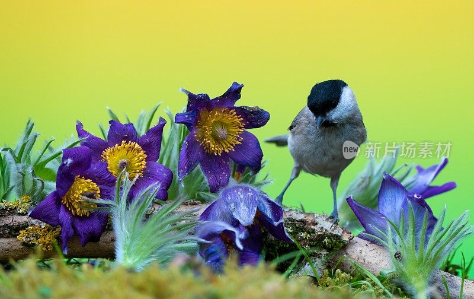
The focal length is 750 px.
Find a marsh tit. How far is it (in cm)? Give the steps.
Pixel: (324, 134)
Opposite edges: (281, 203), (340, 80)
Size in the image = √((340 - 281)² + (203 - 80)²) = 136 px
True size ≈ 9.2 cm
Depth = focal length · true size / size in the image = 750 · 9.2 / 136 = 50.7 cm
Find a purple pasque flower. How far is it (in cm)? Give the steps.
Pixel: (220, 135)
Opposite edges: (210, 190), (236, 83)
Size in the image = √((236 - 210)² + (190 - 83)²) = 110 px
True size ≈ 6.2 cm
Depth = focal length · true size / size in the image = 750 · 6.2 / 110 = 42.3 cm
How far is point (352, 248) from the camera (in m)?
0.43
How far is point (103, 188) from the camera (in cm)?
40.5
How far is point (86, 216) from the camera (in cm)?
40.1
